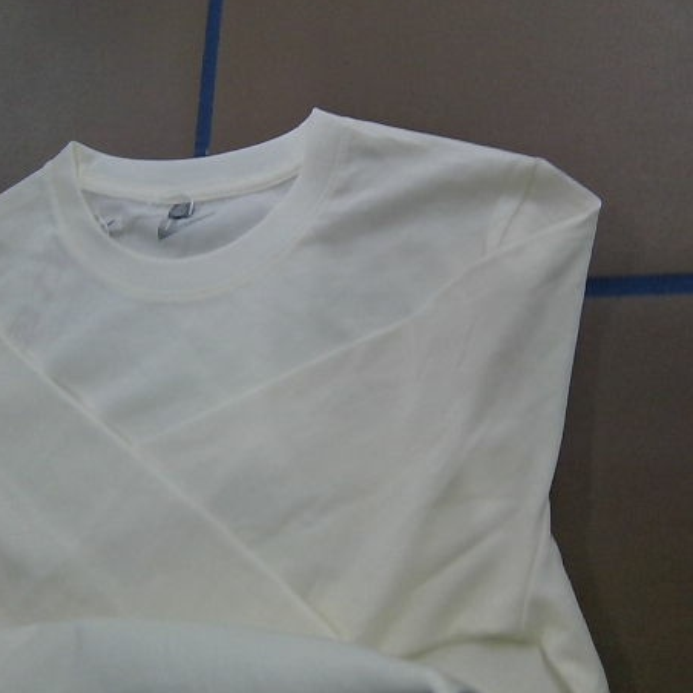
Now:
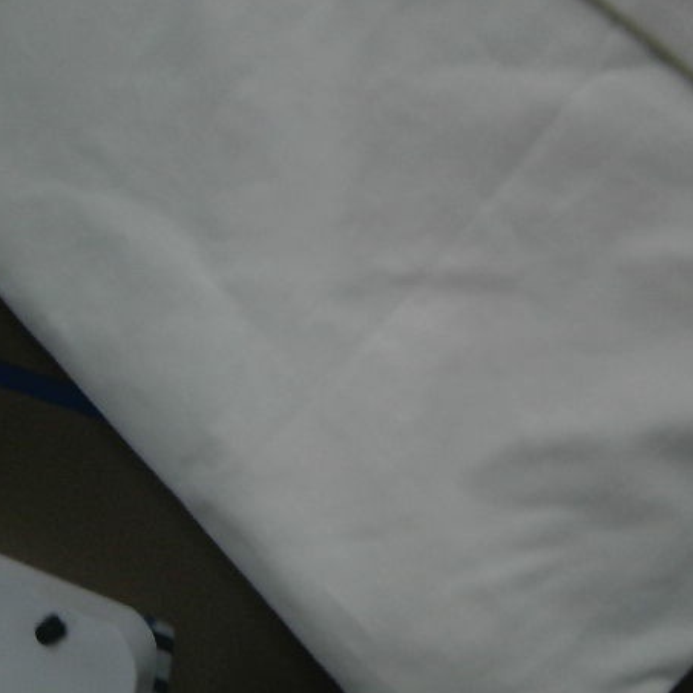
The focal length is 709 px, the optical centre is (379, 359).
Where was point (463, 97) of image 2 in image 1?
out of view
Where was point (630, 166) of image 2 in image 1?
out of view
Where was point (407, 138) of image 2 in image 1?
out of view
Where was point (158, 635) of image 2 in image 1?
out of view
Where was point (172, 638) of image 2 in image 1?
out of view
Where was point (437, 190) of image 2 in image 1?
out of view
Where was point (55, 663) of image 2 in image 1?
out of view
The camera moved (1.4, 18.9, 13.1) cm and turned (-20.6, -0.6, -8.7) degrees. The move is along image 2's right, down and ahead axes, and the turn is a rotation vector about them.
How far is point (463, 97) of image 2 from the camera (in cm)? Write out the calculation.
Match in image 1: out of view, so can't triangulate
Depth ≈ 21.2 cm
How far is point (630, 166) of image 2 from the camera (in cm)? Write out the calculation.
Match in image 1: out of view, so can't triangulate
Depth ≈ 19.7 cm
